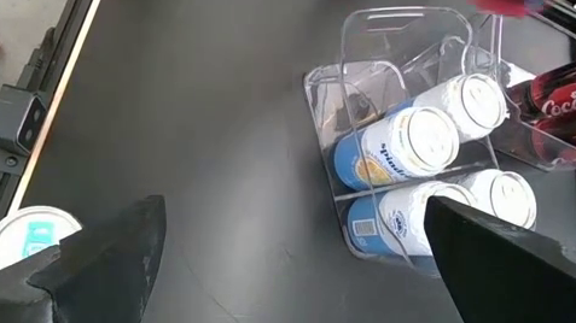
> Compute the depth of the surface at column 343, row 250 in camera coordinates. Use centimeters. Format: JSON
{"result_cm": 44.5}
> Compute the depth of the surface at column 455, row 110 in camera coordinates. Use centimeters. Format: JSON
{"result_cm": 38.5}
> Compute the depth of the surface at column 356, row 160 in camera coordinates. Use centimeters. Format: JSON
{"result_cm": 40.6}
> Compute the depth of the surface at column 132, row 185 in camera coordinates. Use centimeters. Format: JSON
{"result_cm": 36.4}
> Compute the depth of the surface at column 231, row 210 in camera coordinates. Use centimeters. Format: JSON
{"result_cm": 40.1}
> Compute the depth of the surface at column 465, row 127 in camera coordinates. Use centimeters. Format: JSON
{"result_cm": 38.6}
